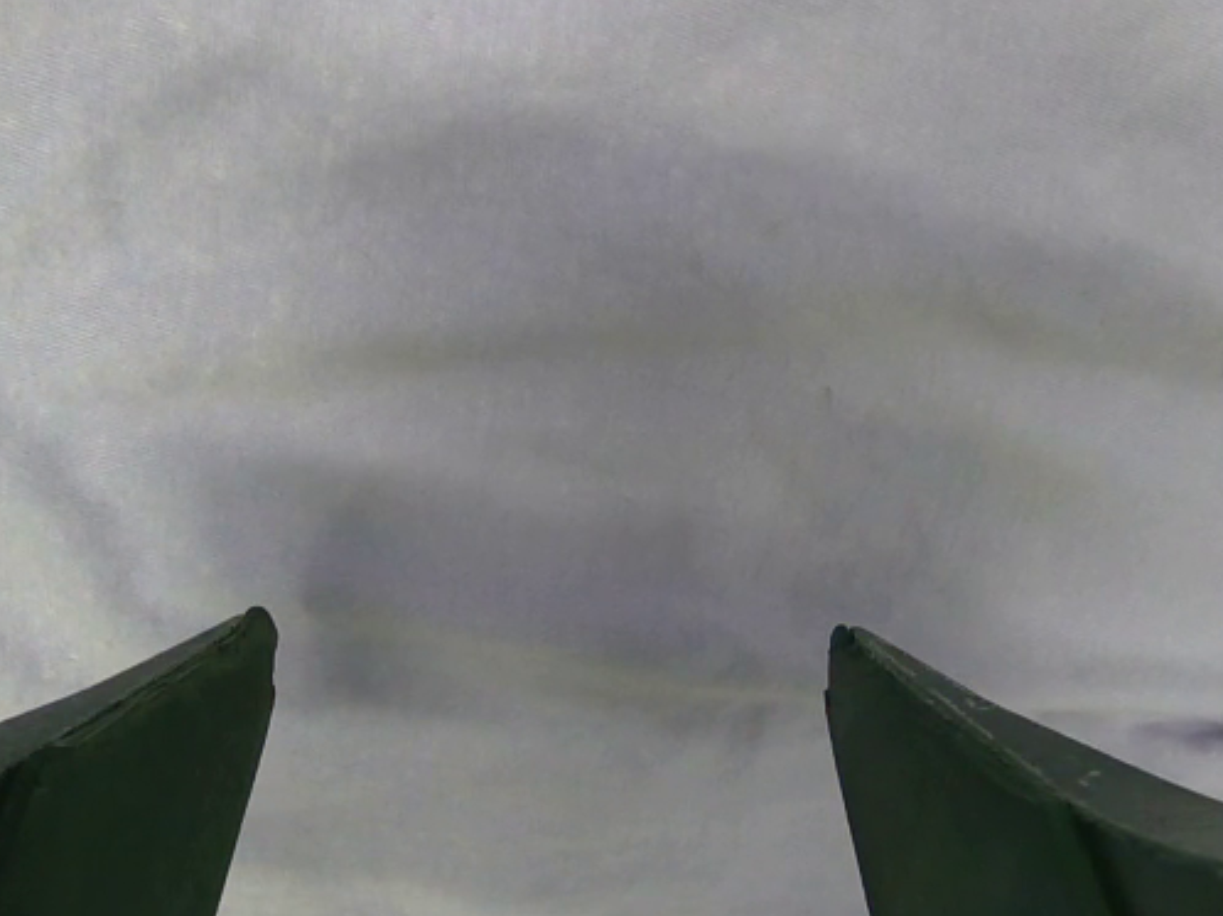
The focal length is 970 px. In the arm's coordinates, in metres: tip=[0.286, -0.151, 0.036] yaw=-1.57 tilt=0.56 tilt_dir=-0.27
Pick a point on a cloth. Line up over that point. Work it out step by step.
Cloth: at (580, 320)
Where the gripper would land: (531, 579)
Gap right in the image ≈ 0.008 m
Gap up in the image ≈ 0.046 m
Image right, in the arm's axes = (cos(yaw), sin(yaw)) = (cos(-1.57), sin(-1.57)) = (0.001, -1.000)
Image up, in the arm's axes = (-sin(yaw), cos(yaw)) = (1.000, 0.001)
Move = gap right · image right + gap up · image up = 0.008 · (0.001, -1.000) + 0.046 · (1.000, 0.001) = (0.046, -0.008) m
Goal = tip + move = (0.286, -0.151) + (0.046, -0.008) = (0.332, -0.159) m
Length of the move = √(0.046² + (-0.008)²) = 0.047 m
Lined up before the move (within 0.02 m)? 0.047 ≥ 0.02, so no
